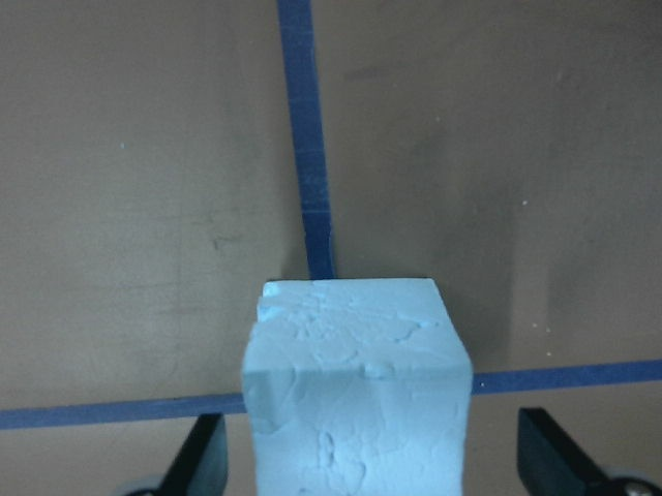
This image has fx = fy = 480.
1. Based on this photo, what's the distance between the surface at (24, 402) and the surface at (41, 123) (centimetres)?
11.3 cm
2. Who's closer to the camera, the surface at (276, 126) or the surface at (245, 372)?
the surface at (245, 372)
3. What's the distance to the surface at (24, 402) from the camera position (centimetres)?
18.9 cm
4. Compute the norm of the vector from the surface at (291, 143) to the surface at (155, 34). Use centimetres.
5.1 cm
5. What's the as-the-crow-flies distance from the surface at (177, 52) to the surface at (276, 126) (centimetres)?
3.6 cm
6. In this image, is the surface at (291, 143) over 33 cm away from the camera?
no
